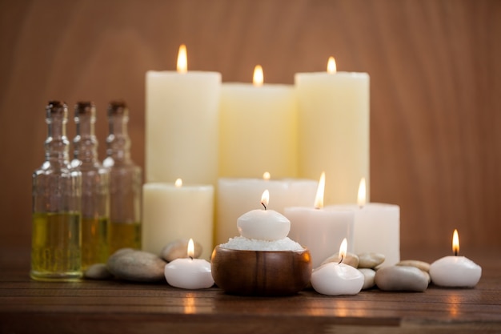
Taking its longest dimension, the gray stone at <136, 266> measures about 5.4 cm.
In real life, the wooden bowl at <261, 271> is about 8.6 cm long.
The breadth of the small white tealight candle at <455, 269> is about 4.8 cm.
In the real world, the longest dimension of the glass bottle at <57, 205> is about 17.2 cm.
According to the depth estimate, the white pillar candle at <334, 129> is 136.2 cm from the camera.
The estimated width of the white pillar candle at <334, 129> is 7.4 cm.
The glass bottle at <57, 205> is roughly 4.5 cm across.
